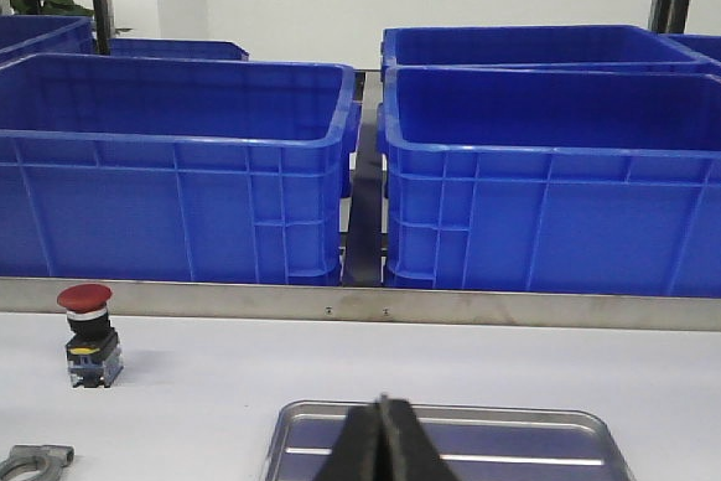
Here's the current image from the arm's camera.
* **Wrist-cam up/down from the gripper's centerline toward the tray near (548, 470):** Down
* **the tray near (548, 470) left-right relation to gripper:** Right
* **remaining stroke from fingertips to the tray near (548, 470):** 23 cm
